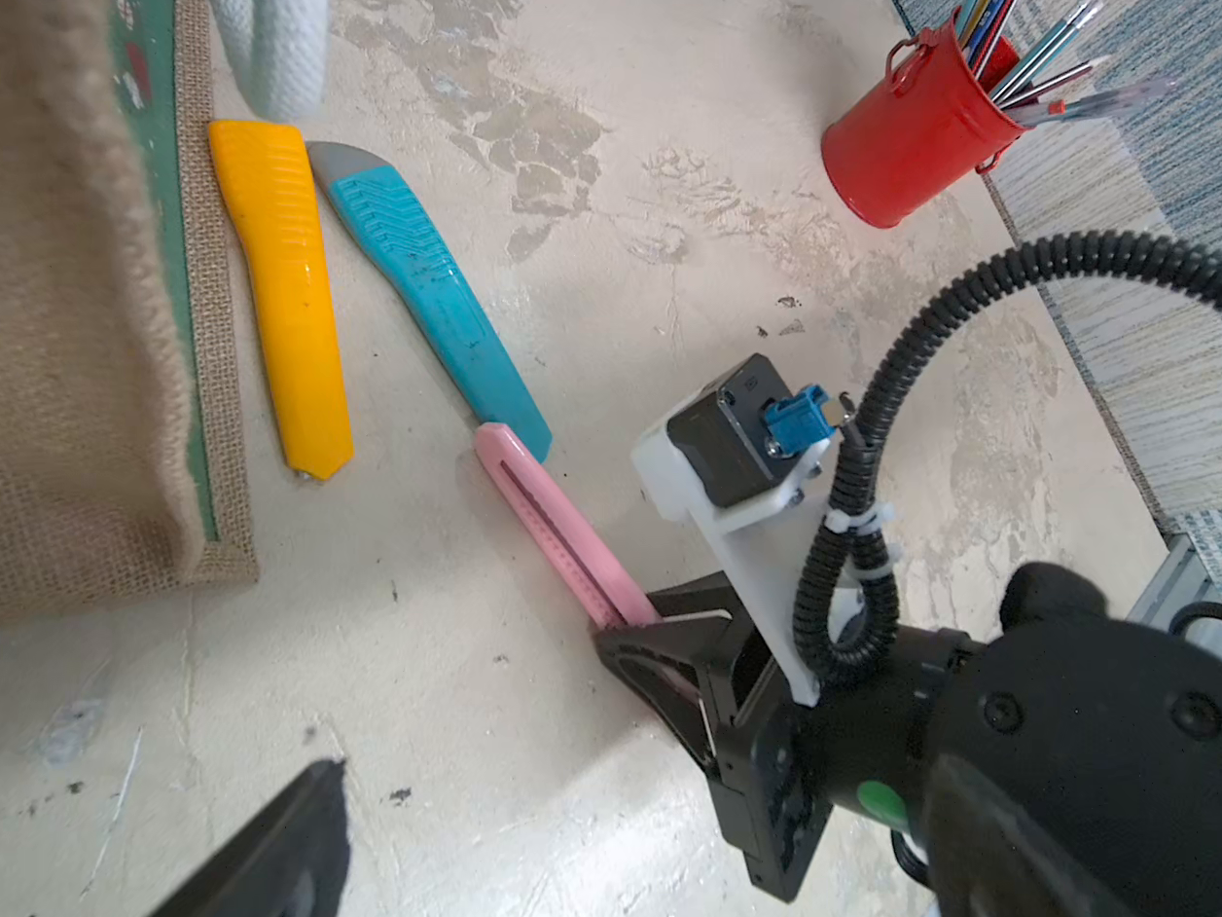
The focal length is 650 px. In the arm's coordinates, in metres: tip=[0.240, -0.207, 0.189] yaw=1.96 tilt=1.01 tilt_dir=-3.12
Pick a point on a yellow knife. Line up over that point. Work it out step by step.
Yellow knife: pixel (284, 296)
Spot straight below the gripper: (394, 762)
Offset right in the image ~ -0.068 m
Offset up in the image ~ 0.155 m
Image right, in the arm's axes = (cos(yaw), sin(yaw)) = (cos(1.96), sin(1.96)) = (-0.379, 0.925)
Image up, in the arm's axes = (-sin(yaw), cos(yaw)) = (-0.925, -0.379)
Move = offset right * image right + offset up * image up = -0.068 * (-0.379, 0.925) + 0.155 * (-0.925, -0.379) = (-0.118, -0.122) m
Goal = tip + move = (0.240, -0.207) + (-0.118, -0.122) = (0.122, -0.329) m
Length of the move = sqrt((-0.118)**2 + (-0.122)**2) = 0.170 m
Lined up before moving (within 0.02 m)? 0.170 >= 0.02, so no
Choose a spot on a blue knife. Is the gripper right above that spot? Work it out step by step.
Blue knife: pixel (435, 284)
Spot straight below the gripper: (394, 762)
Offset right in the image ~ -0.014 m (as if seen from straight overhead; perspective puts the point's pixel right of the landing spot)
Offset up in the image ~ 0.175 m
Image right, in the arm's axes = (cos(yaw), sin(yaw)) = (cos(1.96), sin(1.96)) = (-0.379, 0.925)
Image up, in the arm's axes = (-sin(yaw), cos(yaw)) = (-0.925, -0.379)
Move = offset right * image right + offset up * image up = -0.014 * (-0.379, 0.925) + 0.175 * (-0.925, -0.379) = (-0.157, -0.079) m
Goal = tip + move = (0.240, -0.207) + (-0.157, -0.079) = (0.083, -0.286) m
Length of the move = sqrt((-0.157)**2 + (-0.079)**2) = 0.176 m
Lined up (within 0.02 m)? 0.176 >= 0.02, so no
